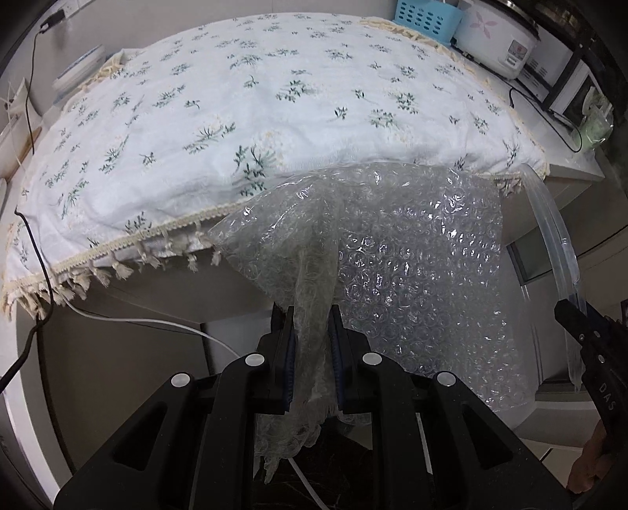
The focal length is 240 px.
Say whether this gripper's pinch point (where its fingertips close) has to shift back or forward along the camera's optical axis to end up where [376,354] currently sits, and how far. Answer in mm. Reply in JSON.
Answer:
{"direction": "back", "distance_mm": 53}

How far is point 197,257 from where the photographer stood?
238mm

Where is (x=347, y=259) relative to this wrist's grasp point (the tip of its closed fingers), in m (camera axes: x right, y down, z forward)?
(0.021, -0.034, 0.009)

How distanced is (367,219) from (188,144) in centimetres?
15.6

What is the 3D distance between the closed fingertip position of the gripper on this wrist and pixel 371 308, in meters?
0.035

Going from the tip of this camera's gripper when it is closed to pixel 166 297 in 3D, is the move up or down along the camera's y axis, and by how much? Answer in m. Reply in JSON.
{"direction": "down", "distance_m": 0.047}

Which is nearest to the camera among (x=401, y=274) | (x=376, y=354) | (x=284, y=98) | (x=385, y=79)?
(x=376, y=354)

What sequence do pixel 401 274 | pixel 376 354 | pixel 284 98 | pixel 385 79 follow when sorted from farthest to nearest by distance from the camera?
pixel 385 79 > pixel 284 98 > pixel 401 274 > pixel 376 354

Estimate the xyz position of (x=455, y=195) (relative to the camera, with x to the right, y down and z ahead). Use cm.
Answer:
(10.5, -4.5, 15.0)

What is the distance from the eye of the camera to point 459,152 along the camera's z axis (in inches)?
7.43

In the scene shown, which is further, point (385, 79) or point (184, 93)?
point (385, 79)

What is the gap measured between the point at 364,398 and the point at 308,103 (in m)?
0.228

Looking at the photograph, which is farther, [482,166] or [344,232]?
[482,166]

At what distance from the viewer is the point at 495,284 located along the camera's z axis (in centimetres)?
13.2

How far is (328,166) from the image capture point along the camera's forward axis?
0.170 meters

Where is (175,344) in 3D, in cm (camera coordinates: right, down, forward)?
(-39.5, 25.1, 59.2)

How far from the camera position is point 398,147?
175 mm

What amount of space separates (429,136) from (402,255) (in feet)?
0.431

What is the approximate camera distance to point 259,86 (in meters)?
0.199

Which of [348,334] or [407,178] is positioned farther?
[407,178]

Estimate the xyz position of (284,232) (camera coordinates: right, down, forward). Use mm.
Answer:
(-17, -16, 150)

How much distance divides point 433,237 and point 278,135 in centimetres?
13.3

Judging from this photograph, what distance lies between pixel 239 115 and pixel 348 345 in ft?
0.654

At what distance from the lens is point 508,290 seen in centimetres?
105.6

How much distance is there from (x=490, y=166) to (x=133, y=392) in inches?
27.52

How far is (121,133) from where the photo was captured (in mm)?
177

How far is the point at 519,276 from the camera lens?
107.1cm
